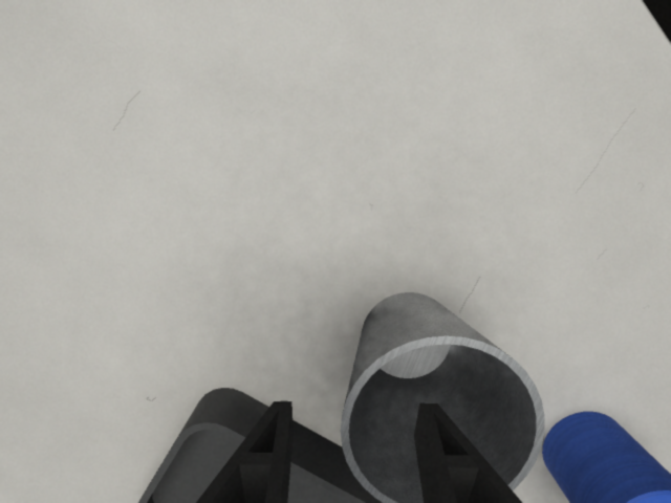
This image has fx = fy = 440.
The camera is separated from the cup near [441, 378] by 232 mm.
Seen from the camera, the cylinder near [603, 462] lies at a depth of 213 mm.
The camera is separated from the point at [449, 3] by 207 mm.
